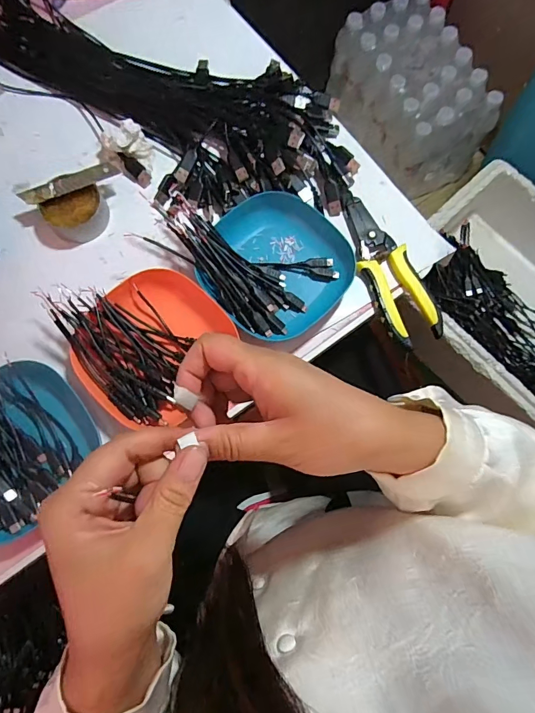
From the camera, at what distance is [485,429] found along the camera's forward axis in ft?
0.87

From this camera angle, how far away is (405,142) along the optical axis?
34.07 inches

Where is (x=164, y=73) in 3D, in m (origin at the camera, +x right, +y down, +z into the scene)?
(-0.119, -0.324, 0.486)

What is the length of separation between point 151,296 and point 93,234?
106 millimetres

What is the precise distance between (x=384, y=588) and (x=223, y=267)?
0.30 m

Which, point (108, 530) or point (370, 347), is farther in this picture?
point (370, 347)

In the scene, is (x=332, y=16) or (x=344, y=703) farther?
(x=332, y=16)

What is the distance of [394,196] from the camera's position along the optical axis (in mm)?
461

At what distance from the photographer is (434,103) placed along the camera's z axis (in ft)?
2.75

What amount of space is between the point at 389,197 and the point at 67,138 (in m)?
0.37

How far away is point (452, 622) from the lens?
21.3cm

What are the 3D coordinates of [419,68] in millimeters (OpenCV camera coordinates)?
(313, -594, 879)

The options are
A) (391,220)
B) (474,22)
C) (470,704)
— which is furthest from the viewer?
(474,22)

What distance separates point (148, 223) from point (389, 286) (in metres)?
0.27

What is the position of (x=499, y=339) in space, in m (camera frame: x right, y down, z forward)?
(0.339, -0.023, 0.612)

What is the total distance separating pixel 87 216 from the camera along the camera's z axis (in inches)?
16.70

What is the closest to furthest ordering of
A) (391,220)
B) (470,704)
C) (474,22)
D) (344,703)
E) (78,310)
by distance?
(470,704), (344,703), (78,310), (391,220), (474,22)

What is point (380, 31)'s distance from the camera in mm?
879

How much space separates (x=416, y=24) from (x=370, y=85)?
0.496ft

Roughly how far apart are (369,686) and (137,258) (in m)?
0.41

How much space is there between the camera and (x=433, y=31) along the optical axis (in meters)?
0.89

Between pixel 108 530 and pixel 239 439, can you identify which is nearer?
pixel 108 530

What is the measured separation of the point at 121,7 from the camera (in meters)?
0.52
